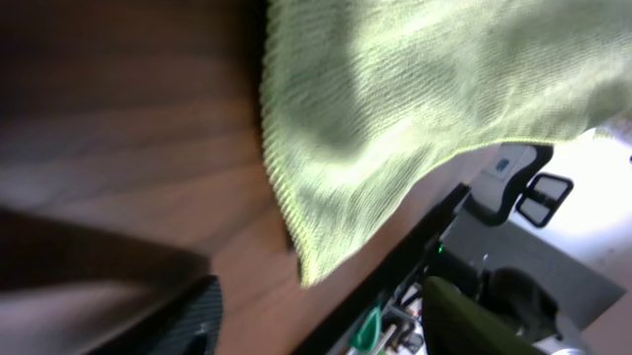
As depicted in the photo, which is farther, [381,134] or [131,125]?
[381,134]

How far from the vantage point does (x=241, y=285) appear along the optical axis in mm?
121

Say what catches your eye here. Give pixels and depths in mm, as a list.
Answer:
- cloth (396, 108): 117 mm

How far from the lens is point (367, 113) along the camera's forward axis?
10.9 cm

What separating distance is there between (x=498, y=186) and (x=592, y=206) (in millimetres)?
765

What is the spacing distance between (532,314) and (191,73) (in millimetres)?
404

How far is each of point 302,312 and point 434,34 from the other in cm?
18.1

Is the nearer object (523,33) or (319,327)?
(523,33)

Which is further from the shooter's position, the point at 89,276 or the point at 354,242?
the point at 354,242

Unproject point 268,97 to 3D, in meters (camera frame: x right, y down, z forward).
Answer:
(-0.012, -0.019, 0.075)

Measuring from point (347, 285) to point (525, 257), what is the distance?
349.2 cm

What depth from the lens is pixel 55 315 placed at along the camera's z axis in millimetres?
64

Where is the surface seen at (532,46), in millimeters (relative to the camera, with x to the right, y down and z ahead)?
(111, -68, 165)

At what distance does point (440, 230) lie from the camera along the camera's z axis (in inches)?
17.10

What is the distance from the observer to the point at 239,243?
0.10 m

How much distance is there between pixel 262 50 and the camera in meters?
0.07

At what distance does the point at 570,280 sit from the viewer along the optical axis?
9.476 ft

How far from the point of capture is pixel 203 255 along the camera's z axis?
0.302 feet
